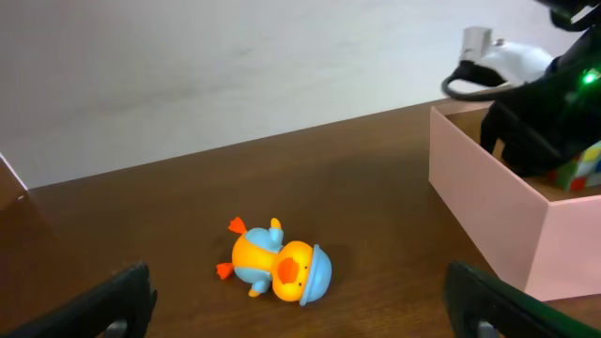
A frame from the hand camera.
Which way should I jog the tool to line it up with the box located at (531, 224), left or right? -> Right
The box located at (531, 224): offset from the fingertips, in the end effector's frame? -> 6.0 inches right / 1.9 inches down / 3.7 inches forward
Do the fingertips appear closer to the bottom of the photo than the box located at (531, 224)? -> Yep
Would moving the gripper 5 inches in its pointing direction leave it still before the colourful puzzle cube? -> Yep
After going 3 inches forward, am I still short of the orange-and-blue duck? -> Yep
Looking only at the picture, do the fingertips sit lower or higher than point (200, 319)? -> Higher
